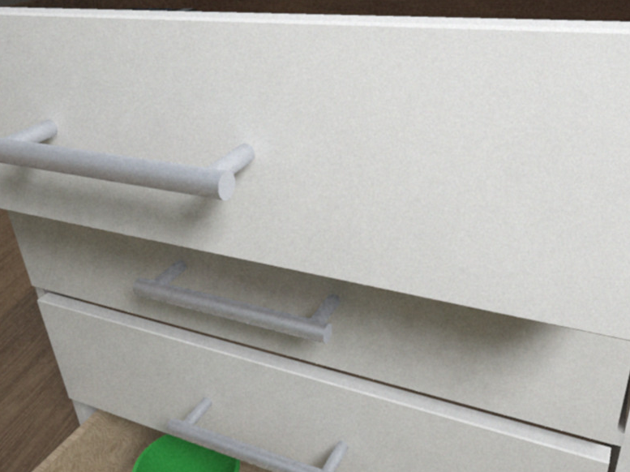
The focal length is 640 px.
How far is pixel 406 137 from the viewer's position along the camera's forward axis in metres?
0.224

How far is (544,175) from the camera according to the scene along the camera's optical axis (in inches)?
8.23

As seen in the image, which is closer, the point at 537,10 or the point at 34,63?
the point at 34,63

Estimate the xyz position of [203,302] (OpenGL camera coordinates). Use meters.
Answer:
(-0.064, -0.038, -0.369)

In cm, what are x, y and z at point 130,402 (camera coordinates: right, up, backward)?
(-14.8, -13.4, -51.8)

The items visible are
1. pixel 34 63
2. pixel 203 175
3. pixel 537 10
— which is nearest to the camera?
pixel 203 175

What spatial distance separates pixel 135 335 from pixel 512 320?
0.277m

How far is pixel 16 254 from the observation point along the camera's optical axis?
270.3 centimetres

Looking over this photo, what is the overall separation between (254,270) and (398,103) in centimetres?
19.1

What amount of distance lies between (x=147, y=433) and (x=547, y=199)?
548mm

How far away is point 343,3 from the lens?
54.2 cm

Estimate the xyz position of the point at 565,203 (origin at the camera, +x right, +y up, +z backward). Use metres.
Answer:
(0.082, 0.011, -0.210)

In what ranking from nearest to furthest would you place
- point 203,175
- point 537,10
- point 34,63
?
point 203,175 < point 34,63 < point 537,10

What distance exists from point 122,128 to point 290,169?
0.275 feet

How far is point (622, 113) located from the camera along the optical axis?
0.190 m

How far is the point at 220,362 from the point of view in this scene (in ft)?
1.452

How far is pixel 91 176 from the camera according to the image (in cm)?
25.5

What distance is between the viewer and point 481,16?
49.8cm

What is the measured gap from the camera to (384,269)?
25.5cm

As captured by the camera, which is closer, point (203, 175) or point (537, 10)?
point (203, 175)

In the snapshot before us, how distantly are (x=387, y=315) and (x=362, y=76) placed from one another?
169 millimetres

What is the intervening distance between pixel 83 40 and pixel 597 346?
0.271 meters
